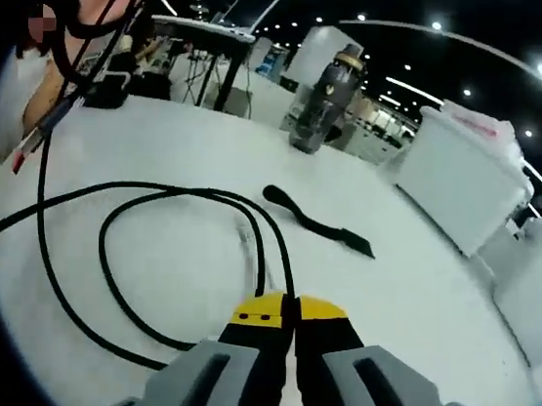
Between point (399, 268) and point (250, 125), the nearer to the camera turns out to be point (399, 268).
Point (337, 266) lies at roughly eighteen centimetres from the camera.
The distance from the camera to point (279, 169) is twenty-nine centimetres.
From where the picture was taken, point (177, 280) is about eleven centimetres away.
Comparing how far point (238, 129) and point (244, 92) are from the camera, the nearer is point (238, 129).
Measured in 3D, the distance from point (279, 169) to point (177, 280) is twenty-two centimetres.
